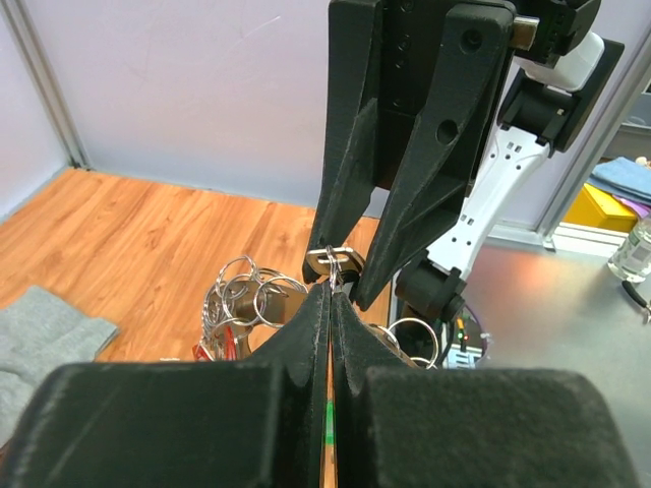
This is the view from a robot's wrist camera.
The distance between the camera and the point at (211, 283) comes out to 0.651 meters.
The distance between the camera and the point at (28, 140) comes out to 0.772 meters.
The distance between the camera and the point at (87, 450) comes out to 0.030 meters.
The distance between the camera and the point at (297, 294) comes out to 0.166 meters.
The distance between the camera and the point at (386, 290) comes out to 0.668 meters.
